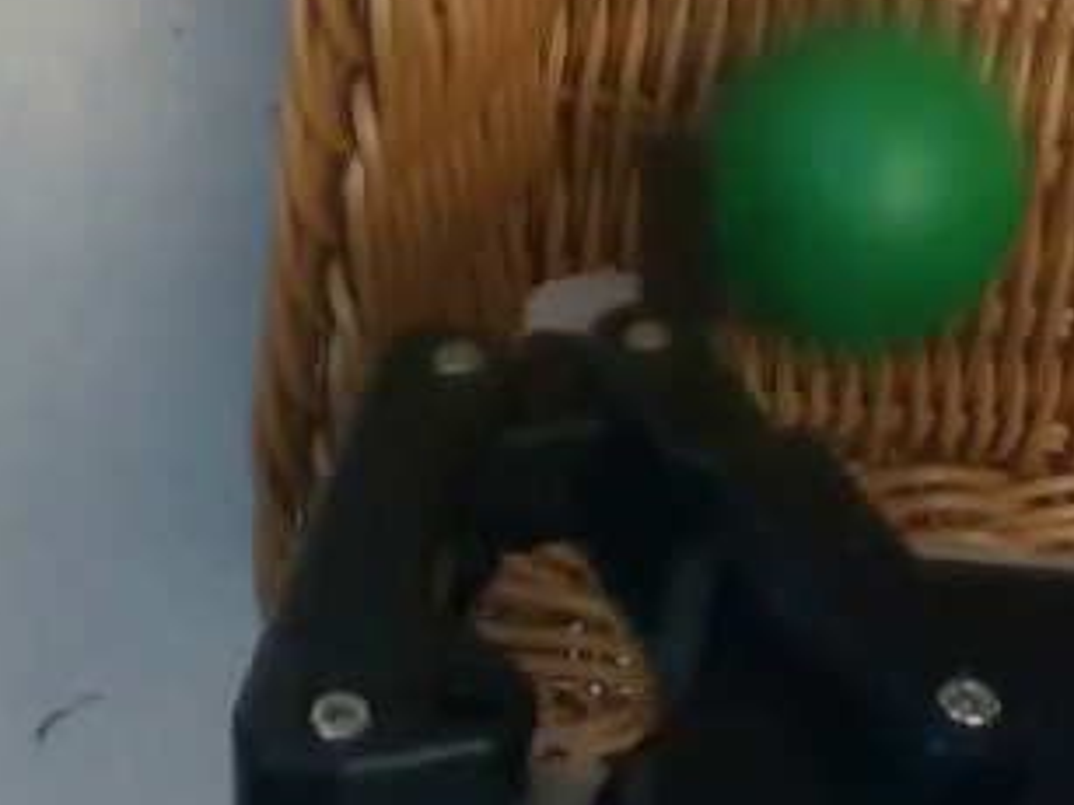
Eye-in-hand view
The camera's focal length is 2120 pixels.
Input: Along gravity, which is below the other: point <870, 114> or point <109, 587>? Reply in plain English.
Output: Point <109, 587> is lower.
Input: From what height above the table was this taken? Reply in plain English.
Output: The camera is at 300 millimeters.
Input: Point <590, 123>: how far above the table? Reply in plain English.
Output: Its height is 15 millimeters.
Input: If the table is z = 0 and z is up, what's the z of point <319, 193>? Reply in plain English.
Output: It's 61 millimeters up.
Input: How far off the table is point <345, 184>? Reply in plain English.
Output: Its height is 61 millimeters.
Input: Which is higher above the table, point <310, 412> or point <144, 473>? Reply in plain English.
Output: It's point <310, 412>.
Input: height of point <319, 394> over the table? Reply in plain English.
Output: It's 61 millimeters up.
